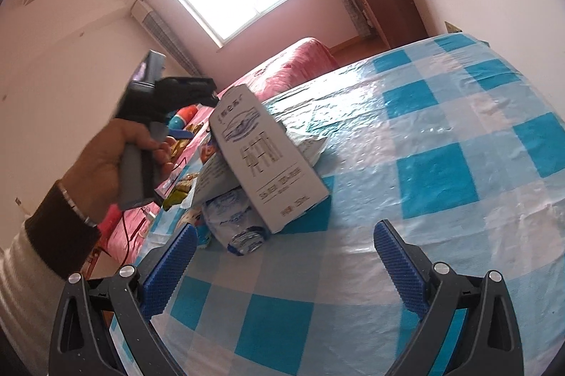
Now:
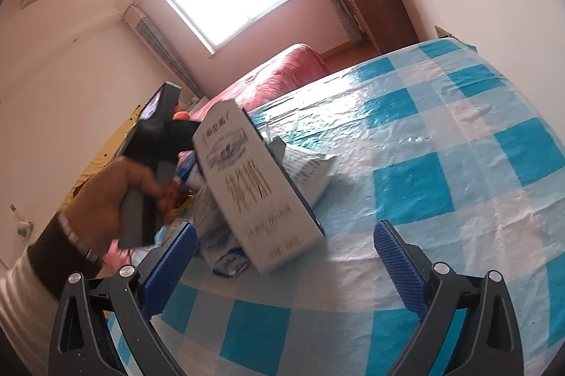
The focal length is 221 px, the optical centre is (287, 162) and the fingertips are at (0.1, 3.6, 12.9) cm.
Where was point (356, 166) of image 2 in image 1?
[378, 156]
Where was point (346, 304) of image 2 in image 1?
[372, 296]
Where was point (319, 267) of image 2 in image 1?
[344, 259]
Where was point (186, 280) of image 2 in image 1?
[194, 272]
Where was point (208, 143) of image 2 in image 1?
[223, 121]
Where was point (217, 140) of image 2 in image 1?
[232, 118]
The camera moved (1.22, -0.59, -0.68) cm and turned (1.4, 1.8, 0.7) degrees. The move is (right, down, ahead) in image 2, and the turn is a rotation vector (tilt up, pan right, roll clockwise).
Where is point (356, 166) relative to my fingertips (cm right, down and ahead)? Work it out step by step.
In image 1: (378, 156)
Lens distortion: too large to triangulate
Estimated depth ≈ 19.0 cm
Right of the camera ≈ 6.1 cm
Down from the camera ≈ 0.4 cm
From the fingertips = (right, down, depth) − fingertips = (6.1, 0.4, 19.0) − (0.1, 3.6, 12.9) = (6.0, -3.2, 6.1) cm
Between the fingers? no
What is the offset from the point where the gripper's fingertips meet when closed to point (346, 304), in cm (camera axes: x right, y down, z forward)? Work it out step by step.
In image 1: (372, 296)
Lens distortion: too large to triangulate
Estimated depth ≈ 11.2 cm
Right of the camera ≈ 3.6 cm
Down from the camera ≈ 8.7 cm
From the fingertips = (right, down, depth) − fingertips = (3.6, 8.7, 11.2) − (0.1, 3.6, 12.9) = (3.5, 5.1, -1.7) cm
Between the fingers? no
